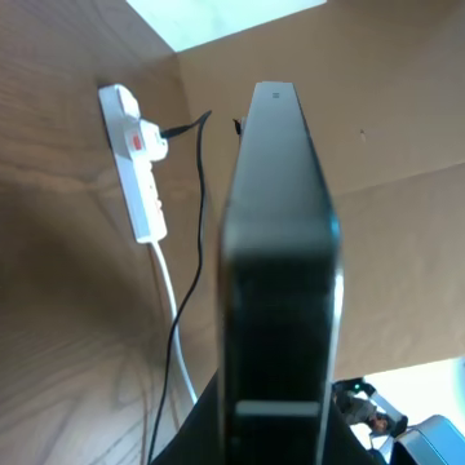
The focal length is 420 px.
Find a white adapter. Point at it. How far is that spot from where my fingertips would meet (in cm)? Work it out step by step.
Where the fingertips would meet: pixel (261, 382), depth ≈ 9.5 cm
White adapter: pixel (137, 142), depth ≈ 51.9 cm
Ahead = object depth - fingertip depth = 51.9 - 9.5 = 42.4 cm
Right of the fingertips ≈ -15.8 cm
Down from the fingertips ≈ -14.7 cm
Total distance = sqrt(ahead^2 + right^2 + down^2) = sqrt(42.4^2 + (-15.8)^2 + (-14.7)^2) = 47.6 cm
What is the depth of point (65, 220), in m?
0.404
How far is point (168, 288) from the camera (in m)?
0.583
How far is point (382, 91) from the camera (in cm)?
91.4
